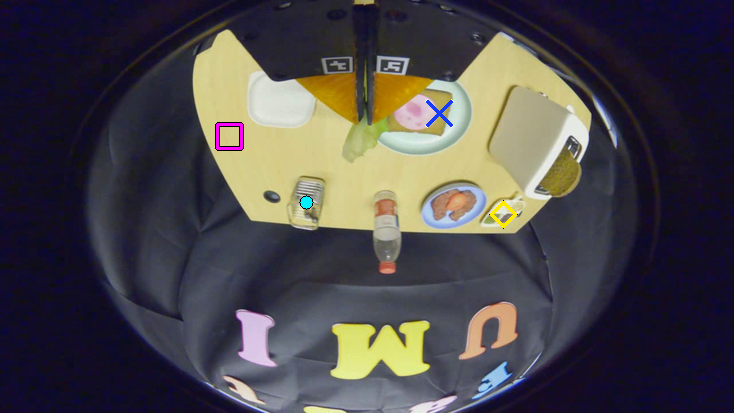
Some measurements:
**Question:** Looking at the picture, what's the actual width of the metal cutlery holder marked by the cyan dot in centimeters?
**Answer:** I'd say 7.6 cm.

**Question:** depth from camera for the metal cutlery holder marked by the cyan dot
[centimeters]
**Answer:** Its depth is about 40.3 cm.

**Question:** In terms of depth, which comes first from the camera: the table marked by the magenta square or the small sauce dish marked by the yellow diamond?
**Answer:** Looks like the table.

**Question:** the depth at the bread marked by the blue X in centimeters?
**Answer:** I'd say 27.0 cm.

